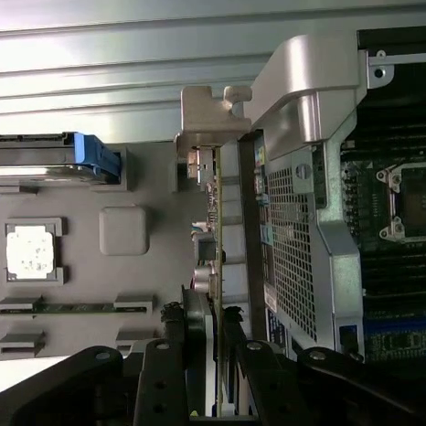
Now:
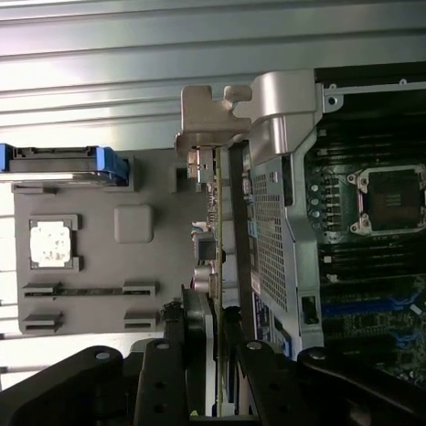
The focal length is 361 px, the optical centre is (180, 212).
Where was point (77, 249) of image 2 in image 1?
[61, 258]
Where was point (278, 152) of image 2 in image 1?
[308, 139]
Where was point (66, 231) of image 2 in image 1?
[48, 237]
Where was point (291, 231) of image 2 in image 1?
[325, 242]
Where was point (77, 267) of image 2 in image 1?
[61, 279]
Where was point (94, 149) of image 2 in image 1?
[72, 136]
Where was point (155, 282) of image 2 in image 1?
[153, 296]
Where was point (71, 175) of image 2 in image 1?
[44, 169]
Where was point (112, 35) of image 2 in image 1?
[103, 9]
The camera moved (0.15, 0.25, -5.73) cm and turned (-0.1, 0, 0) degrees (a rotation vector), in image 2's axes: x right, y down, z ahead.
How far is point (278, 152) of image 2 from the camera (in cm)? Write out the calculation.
Same point in image 1: (308, 139)
Lens distortion: small
Corrected for the turn = (308, 139) rotated by (0.1, 0, 0) degrees = (308, 138)
Disparity in x = 308 - 278 = 30 px
Pixels from centre = 308 - 180 = 128 px
Depth = (focal length * move right - pixels from centre * move ahead) / disparity = (361 * 0.15 - 128 * (-5.73)) / 30 = (54.15 - (-733.44)) / 30 = 787.59 / 30 = 26.3 cm
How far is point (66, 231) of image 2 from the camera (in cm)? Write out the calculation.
Same point in image 1: (48, 237)
Lens distortion: small
Corrected for the turn = (48, 237) rotated by (0.1, 0, 0) degrees = (48, 236)
Disparity in x = 48 - 66 = -18 px
Pixels from centre = 48 - 180 = -132 px
Depth = (focal length * move right - pixels from centre * move ahead) / disparity = (361 * 0.15 - (-132) * (-5.73)) / (-18) = (54.15 - 756.36) / (-18) = -702.21 / (-18) = 39.0 cm
